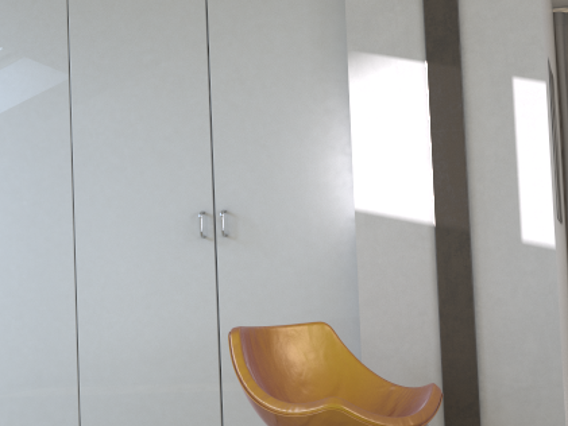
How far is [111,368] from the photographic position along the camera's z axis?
17.3ft

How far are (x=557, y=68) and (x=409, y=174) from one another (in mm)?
1852

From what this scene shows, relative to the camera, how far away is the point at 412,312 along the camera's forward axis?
15.7 feet

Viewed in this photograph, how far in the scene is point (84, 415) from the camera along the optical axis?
528cm

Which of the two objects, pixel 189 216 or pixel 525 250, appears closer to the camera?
pixel 525 250

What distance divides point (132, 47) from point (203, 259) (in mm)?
986

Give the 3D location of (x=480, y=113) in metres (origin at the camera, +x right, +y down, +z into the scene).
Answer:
(0.79, -0.40, 4.76)

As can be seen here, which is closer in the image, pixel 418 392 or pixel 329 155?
pixel 418 392

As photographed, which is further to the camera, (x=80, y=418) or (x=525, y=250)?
(x=80, y=418)

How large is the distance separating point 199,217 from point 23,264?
83 cm

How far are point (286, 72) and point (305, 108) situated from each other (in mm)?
180

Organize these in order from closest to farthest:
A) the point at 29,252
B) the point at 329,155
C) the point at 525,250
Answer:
the point at 525,250 → the point at 329,155 → the point at 29,252

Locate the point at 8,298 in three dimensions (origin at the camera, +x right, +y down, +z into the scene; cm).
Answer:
(-121, 38, 541)

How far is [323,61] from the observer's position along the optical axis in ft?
16.7

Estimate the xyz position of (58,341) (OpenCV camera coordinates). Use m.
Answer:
(-0.98, 0.56, 5.33)

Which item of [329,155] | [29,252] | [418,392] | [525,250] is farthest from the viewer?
[29,252]

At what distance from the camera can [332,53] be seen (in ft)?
16.7

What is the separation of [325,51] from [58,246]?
145 centimetres

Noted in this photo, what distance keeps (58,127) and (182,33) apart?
697 millimetres

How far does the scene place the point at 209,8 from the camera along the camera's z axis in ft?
17.2

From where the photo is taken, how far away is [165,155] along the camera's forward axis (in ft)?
17.2

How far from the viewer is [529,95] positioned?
15.4 feet

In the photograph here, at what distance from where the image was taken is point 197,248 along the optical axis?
5.19m
